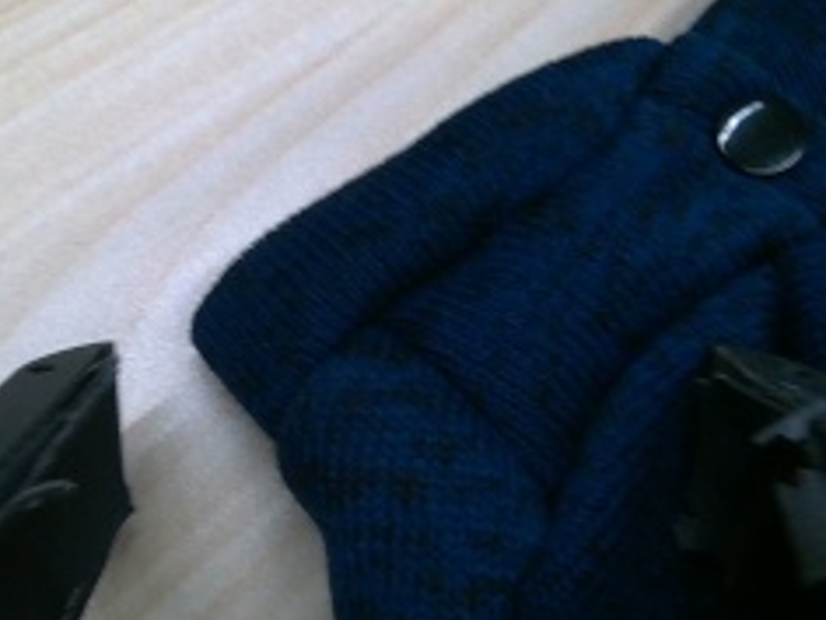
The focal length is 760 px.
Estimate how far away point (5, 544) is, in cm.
6.5
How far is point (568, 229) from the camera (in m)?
0.096
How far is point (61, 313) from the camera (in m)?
0.115
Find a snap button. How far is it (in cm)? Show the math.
Pixel: (761, 134)
Edge pixels: (735, 109), (792, 166)
Span in pixels = √((792 − 735)² + (166 − 109)²) = 81 px
Physical span ≈ 1.1 cm
Depth = focal length × physical span / span in pixels = 760 × 1.1 / 81 = 10.3 cm
